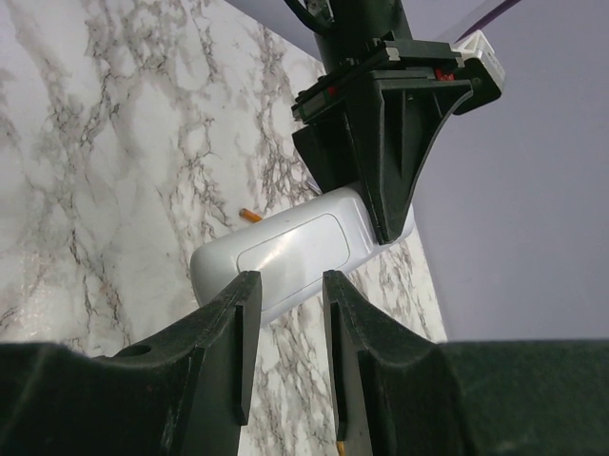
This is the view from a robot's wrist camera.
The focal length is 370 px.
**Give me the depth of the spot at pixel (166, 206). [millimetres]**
384 mm

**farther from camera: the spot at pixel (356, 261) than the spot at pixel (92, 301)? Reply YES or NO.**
NO

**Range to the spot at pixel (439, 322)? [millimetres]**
717 mm

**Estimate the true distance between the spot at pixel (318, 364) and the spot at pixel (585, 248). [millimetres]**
472 mm

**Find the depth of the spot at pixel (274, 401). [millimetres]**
392 mm

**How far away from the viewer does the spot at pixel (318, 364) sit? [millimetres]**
456 mm

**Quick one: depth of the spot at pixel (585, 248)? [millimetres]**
590 mm

